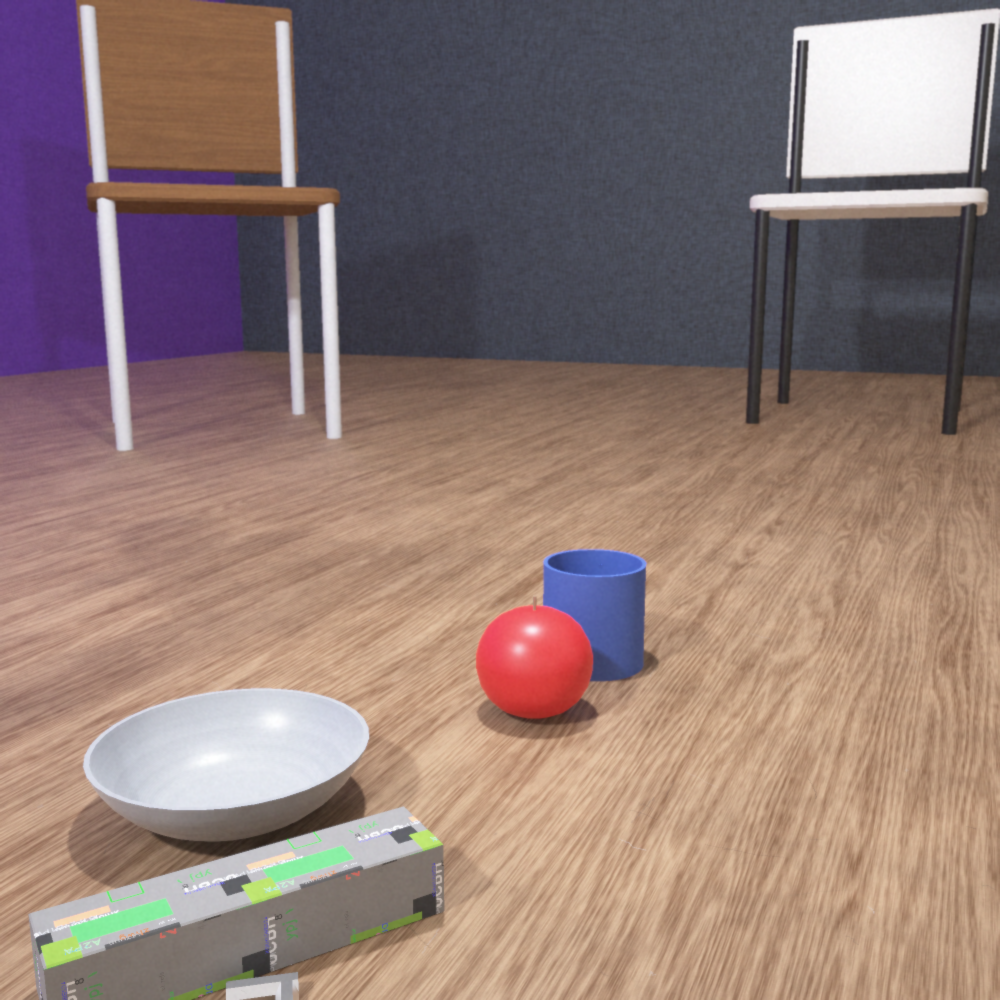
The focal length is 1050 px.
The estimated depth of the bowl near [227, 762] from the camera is 2 ft.
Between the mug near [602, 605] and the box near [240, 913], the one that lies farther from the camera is the mug.
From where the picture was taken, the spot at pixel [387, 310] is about 13 ft away.
